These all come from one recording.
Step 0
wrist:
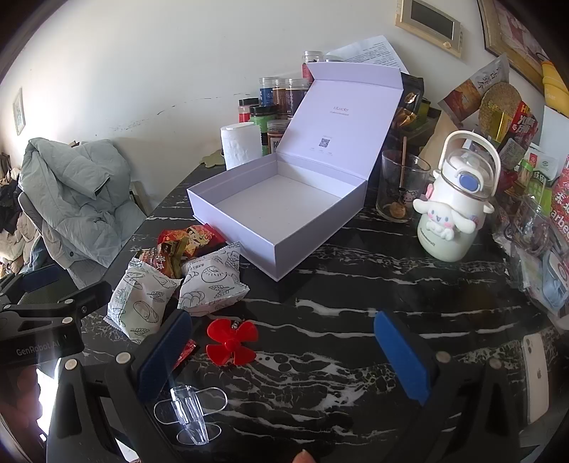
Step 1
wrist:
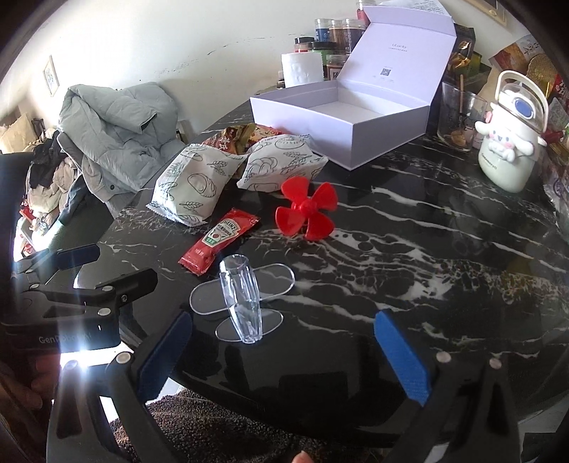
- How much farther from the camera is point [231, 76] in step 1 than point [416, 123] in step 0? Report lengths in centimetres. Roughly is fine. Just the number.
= 25
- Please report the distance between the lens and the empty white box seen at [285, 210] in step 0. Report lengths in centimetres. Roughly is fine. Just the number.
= 38
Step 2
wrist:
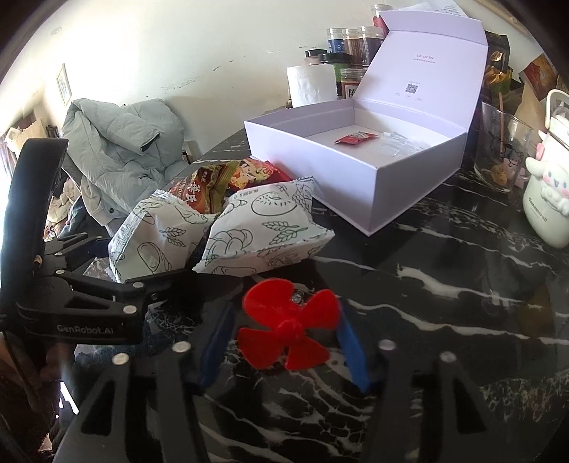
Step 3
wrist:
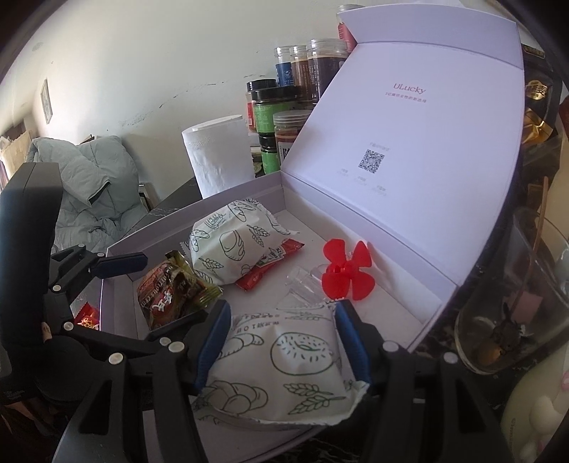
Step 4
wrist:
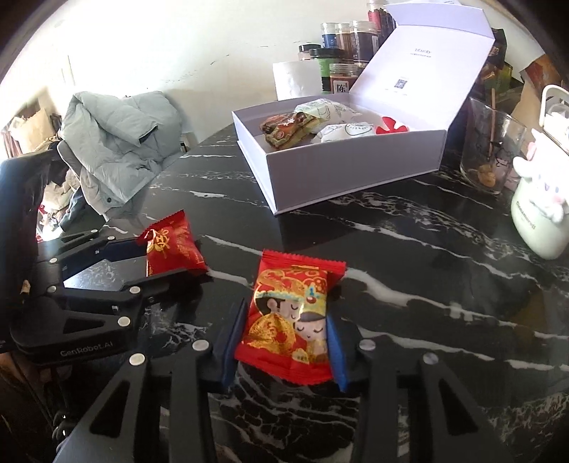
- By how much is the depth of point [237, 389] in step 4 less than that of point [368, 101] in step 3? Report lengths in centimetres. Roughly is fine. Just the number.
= 7
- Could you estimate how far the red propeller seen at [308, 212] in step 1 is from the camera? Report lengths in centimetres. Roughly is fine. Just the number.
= 17
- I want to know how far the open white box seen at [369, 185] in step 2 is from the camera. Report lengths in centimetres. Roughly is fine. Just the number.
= 14
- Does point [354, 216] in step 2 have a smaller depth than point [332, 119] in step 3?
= yes
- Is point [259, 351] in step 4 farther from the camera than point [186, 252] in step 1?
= no
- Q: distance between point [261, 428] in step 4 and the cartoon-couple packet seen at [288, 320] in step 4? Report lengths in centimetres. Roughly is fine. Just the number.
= 6
